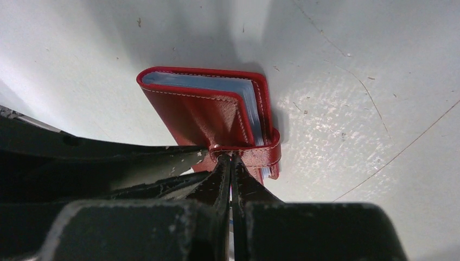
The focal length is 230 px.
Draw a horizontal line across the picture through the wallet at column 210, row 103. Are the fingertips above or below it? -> Below
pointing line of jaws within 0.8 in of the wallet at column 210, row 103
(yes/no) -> No
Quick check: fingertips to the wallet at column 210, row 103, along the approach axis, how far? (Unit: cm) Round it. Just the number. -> 1
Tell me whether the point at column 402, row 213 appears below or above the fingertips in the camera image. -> Below
